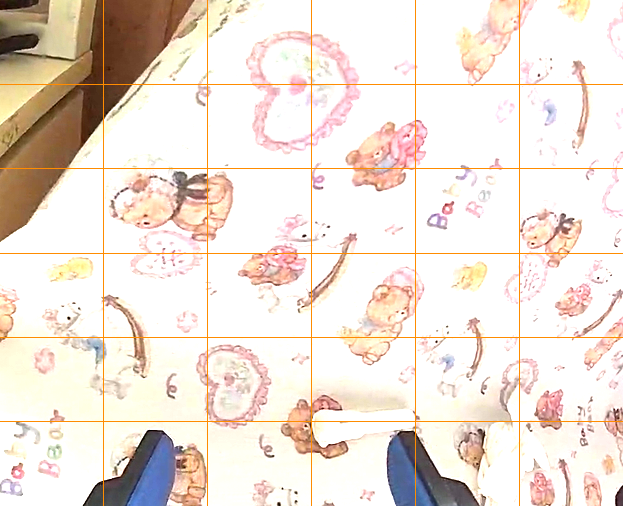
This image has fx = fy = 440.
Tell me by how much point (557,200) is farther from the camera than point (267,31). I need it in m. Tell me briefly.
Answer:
About 0.067 metres.
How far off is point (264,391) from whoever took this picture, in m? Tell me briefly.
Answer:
Estimated at 0.186 metres.
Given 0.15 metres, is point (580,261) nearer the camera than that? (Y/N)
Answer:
N
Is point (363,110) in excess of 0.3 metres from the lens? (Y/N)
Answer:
N
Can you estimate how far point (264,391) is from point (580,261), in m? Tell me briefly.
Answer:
I get 0.172 metres.
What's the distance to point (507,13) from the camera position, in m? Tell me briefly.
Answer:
Around 0.122 metres.
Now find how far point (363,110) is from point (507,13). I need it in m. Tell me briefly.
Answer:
I get 0.064 metres.
